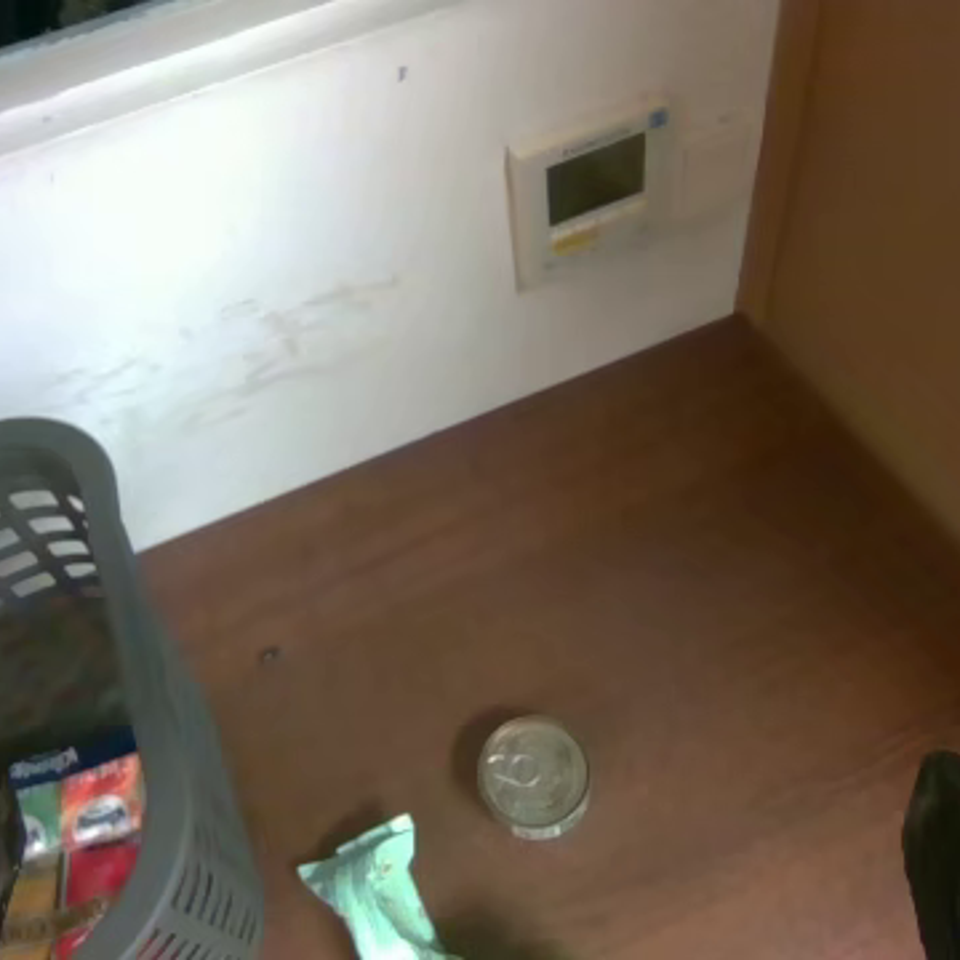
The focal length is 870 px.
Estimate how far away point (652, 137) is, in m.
0.645
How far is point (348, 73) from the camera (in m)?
0.519
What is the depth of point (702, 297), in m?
0.814
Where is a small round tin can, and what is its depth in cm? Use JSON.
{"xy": [534, 769], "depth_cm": 57.8}
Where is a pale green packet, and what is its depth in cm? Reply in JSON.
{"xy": [361, 881], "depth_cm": 53.0}
